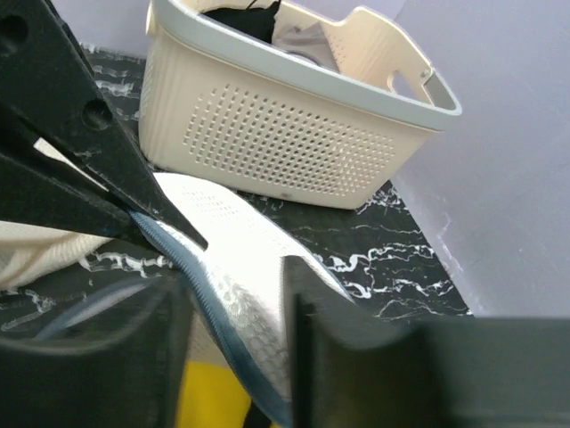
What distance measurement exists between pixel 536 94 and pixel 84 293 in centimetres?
59.9

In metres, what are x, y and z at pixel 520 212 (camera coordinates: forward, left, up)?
(0.542, -0.319, 0.002)

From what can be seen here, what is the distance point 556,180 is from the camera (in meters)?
0.51

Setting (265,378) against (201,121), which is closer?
(265,378)

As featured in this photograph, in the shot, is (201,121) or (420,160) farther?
(420,160)

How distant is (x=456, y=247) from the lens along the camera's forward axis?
614 millimetres

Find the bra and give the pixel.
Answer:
(212, 401)

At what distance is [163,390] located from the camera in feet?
0.30

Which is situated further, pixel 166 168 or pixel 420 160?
pixel 420 160

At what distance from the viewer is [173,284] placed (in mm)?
104

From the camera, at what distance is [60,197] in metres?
0.10

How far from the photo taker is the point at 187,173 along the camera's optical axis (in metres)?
0.46

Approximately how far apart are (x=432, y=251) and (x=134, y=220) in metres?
0.56

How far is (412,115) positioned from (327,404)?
0.40m

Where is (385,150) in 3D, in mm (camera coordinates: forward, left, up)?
(476, -120, 77)

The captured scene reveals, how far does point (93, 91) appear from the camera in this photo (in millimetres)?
95

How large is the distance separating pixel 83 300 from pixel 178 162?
19.0 centimetres

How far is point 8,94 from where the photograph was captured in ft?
0.25
